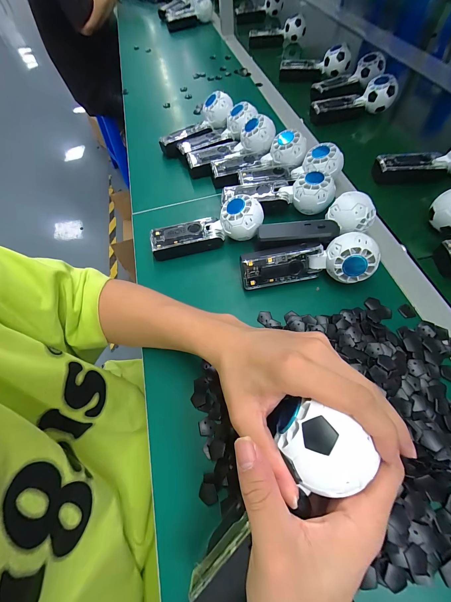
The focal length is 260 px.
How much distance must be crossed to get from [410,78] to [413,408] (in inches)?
52.66

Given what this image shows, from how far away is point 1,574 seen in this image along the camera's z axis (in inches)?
6.80

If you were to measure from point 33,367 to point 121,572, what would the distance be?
26.0 centimetres

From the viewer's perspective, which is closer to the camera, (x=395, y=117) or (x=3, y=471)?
(x=3, y=471)

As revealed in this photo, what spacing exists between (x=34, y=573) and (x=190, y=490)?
0.128 meters

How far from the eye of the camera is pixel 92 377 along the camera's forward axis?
0.962 ft

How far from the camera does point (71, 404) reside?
0.876 ft

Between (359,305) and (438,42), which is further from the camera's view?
(438,42)

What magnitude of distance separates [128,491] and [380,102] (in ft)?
2.714

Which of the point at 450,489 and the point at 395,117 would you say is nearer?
the point at 450,489

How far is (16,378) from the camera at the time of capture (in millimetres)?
222

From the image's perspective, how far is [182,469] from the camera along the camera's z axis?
0.264 metres

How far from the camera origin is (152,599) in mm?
350

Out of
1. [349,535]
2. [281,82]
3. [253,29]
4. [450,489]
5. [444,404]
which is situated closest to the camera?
[349,535]

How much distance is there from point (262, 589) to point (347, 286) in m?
0.304

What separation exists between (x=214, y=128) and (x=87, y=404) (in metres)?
0.546

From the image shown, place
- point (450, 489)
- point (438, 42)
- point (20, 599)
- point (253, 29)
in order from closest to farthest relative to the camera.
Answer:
point (20, 599) → point (450, 489) → point (253, 29) → point (438, 42)

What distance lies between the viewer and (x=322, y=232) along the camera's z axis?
34.3 cm

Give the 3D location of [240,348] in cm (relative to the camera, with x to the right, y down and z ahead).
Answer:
(1.2, 3.7, 20.2)

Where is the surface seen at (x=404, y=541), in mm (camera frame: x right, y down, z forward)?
(145, 196, 209)

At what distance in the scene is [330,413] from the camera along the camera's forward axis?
0.502 feet

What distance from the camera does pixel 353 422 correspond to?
15.0 centimetres

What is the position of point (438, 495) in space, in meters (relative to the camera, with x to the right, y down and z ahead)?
(0.190, 0.173, 0.229)
